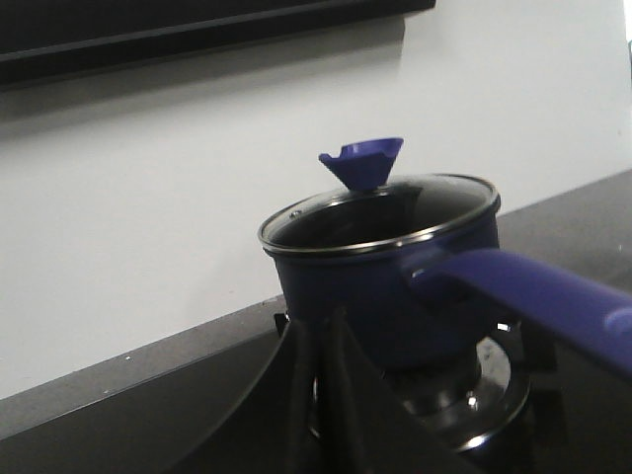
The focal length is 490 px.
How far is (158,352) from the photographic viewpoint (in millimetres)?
557

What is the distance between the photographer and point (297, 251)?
30.3cm

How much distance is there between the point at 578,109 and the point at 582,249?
0.28 metres

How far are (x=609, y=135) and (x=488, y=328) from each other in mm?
617

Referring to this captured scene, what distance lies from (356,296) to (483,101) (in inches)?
19.39

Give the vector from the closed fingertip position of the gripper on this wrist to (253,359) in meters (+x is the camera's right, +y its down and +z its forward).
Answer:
(-0.063, 0.110, 0.373)

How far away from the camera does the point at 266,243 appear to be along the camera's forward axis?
33.2 cm

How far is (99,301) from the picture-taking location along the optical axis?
1.825ft

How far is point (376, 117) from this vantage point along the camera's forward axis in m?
0.64

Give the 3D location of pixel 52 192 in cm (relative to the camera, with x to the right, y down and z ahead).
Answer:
(-27.8, -2.7, 51.8)

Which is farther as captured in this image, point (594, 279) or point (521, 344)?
point (594, 279)

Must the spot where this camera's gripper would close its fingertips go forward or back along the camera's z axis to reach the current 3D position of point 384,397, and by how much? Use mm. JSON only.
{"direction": "back", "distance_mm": 37}

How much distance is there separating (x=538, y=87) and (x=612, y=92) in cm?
14.6

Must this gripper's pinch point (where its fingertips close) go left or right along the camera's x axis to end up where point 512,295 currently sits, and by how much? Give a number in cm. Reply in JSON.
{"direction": "right", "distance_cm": 8.0}

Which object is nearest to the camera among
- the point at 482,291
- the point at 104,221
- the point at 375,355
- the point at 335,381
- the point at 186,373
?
the point at 335,381

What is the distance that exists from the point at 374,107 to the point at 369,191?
30.6 centimetres

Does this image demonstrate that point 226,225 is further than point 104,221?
Yes

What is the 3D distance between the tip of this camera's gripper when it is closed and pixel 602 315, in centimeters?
11.1

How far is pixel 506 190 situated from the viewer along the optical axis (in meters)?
0.73

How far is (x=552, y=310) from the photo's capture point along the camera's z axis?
0.596 feet

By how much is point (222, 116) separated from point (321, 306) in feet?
1.09

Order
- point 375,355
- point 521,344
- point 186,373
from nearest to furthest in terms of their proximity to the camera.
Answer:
1. point 375,355
2. point 521,344
3. point 186,373

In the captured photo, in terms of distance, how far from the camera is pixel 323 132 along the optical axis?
24.21 inches

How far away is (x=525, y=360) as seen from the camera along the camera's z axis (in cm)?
38.8

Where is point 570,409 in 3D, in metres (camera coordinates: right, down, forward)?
(0.170, 0.129, 0.330)

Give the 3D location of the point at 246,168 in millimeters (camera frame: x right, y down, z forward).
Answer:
(-85, -59, 589)

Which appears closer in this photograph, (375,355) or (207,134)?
(375,355)
